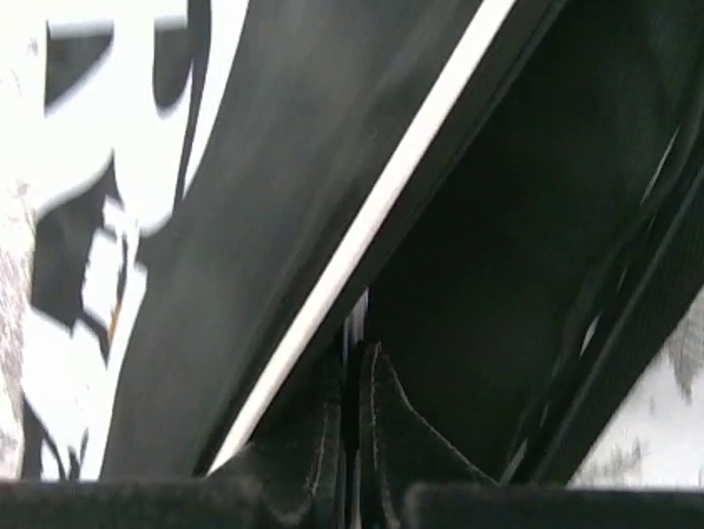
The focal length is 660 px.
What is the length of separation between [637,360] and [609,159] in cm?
6.7

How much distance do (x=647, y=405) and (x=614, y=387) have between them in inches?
0.47

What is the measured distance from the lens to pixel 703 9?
196 mm

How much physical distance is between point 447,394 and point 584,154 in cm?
9.2

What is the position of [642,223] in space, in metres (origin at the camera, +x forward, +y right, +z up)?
(0.209, 0.093, 0.013)

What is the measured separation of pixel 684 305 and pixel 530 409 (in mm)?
61

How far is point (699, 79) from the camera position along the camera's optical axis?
0.20m

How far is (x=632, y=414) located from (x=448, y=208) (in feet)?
0.30

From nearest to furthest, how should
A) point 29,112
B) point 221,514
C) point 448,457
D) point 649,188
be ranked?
point 221,514, point 448,457, point 649,188, point 29,112

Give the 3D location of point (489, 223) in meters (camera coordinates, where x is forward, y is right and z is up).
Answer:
(0.220, 0.046, 0.014)

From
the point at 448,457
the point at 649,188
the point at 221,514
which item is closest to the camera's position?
the point at 221,514

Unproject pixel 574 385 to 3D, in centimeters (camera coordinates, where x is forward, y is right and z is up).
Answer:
(22.3, 7.7, -4.2)

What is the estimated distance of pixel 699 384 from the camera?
208mm

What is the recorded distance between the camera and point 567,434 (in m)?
0.23

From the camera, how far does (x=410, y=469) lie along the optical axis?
8.2 cm

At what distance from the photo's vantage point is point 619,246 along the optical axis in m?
0.21

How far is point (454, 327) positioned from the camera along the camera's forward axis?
0.22 m

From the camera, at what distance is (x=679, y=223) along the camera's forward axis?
20.6 cm

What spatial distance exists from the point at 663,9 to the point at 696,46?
0.01m

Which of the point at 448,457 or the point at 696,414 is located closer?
the point at 448,457

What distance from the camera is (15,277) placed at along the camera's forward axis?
37.5cm

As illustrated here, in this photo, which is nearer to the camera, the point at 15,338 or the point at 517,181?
the point at 517,181
